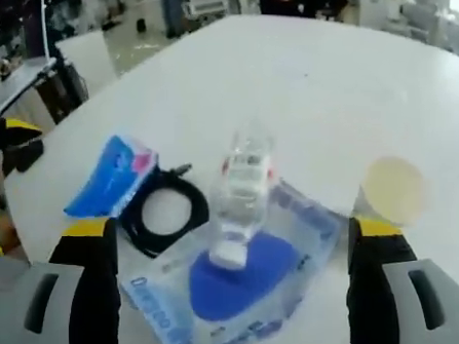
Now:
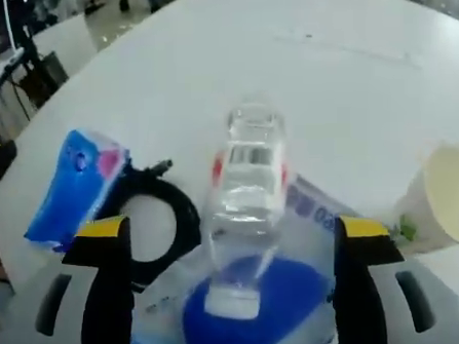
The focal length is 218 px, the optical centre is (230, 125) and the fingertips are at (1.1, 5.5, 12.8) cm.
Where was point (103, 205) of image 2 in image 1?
[135, 194]
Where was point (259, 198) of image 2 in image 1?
[250, 187]
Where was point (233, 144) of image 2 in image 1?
[236, 153]
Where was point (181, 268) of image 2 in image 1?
[192, 238]
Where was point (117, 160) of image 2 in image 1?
[149, 162]
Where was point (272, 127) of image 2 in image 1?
[265, 144]
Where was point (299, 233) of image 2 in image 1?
[280, 218]
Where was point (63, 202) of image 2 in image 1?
[101, 189]
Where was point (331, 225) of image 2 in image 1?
[304, 214]
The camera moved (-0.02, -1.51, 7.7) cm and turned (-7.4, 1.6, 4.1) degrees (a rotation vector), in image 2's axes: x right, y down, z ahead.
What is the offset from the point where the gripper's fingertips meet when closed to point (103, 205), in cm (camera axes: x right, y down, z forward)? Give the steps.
Same point in image 1: (135, 194)
Lens distortion: too large to triangulate
Estimated depth ≈ 15.8 cm
Right of the camera ≈ -11.1 cm
Down from the camera ≈ 7.0 cm
From the fingertips = (right, down, depth) − fingertips = (-11.1, 7.0, 15.8) − (1.1, 5.5, 12.8) = (-12.2, 1.5, 3.0) cm
Between the fingers? no
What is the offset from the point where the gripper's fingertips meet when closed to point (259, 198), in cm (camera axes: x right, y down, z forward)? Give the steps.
Same point in image 1: (250, 187)
Lens distortion: small
Without the rotation = (250, 187) rotated by (7.4, -1.6, -4.1) degrees = (247, 156)
Disparity in y = 156 − 198 = -42 px
Pixels from centre = 156 − 125 = 31 px
Depth = (focal length × move down − pixels from centre × move ahead) ÷ disparity = (218 × (-1.51) − 31 × 7.7) ÷ (-42) = (-329.18 − 238.7) ÷ (-42) = -567.88 ÷ (-42) = 13.5 cm
Right of the camera ≈ 1.9 cm
Down from the camera ≈ 4.7 cm
From the fingertips = (right, down, depth) − fingertips = (1.9, 4.7, 13.5) − (1.1, 5.5, 12.8) = (0.8, -0.8, 0.7) cm
Between the fingers? maybe
